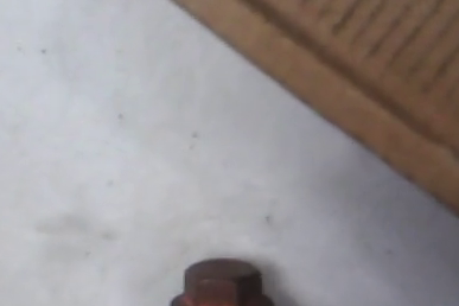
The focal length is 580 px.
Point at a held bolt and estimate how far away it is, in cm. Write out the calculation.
Position in the image: (221, 293)
Opposite edges: (179, 295), (266, 295)
Span in pixels = 266 - 179 = 87 px
Actual span: about 1.8 cm
Distance from the camera = focal length * actual span / span in pixels = 580 * 1.8 / 87 = 12.0 cm
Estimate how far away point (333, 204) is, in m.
0.122
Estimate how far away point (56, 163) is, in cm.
12.6
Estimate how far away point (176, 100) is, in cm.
12.2
